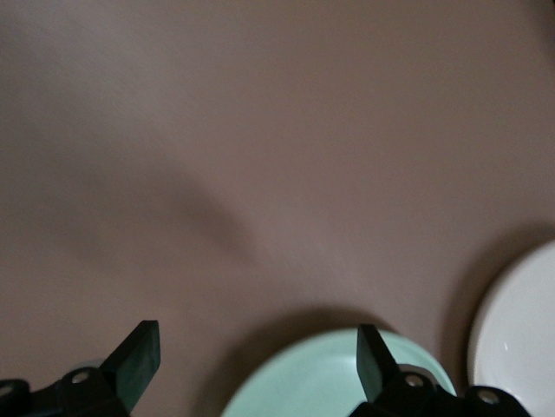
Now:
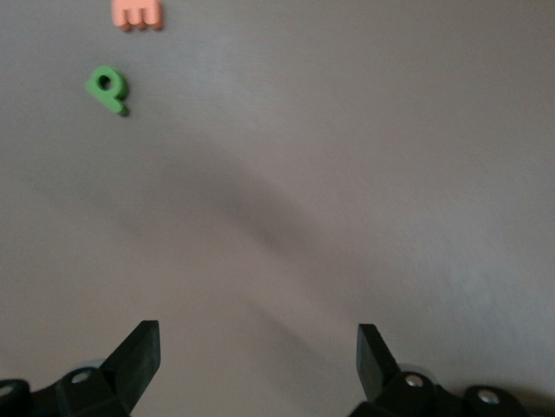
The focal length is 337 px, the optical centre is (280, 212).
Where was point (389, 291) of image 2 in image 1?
[226, 200]
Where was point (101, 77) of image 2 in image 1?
out of view
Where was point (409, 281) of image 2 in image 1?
[247, 190]
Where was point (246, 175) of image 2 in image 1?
[62, 45]
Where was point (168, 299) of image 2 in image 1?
out of view
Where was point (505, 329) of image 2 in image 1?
[334, 244]
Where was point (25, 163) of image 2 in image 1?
out of view
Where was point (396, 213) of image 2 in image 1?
[237, 116]
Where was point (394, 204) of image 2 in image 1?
[235, 106]
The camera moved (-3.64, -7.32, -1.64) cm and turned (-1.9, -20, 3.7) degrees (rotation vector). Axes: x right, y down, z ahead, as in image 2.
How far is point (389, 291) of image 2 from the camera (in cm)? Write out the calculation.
Match in image 1: (226, 200)
Lens distortion: small
Corrected for the turn = (226, 200) rotated by (1.9, 20, -3.7) degrees = (344, 188)
Parallax in y = 188 - 291 = -103 px
Pixels from centre = 188 - 212 = -24 px
Depth = (focal length * move down - pixels from centre * move ahead) / parallax = (337 * (-7.32) - (-24) * (-1.64)) / (-103) = (-2466.84 - 39.36) / (-103) = -2506.2 / (-103) = 24.3 cm
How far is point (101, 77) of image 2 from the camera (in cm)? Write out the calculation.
Match in image 1: out of view, so can't triangulate
Depth by eye: about 24.4 cm
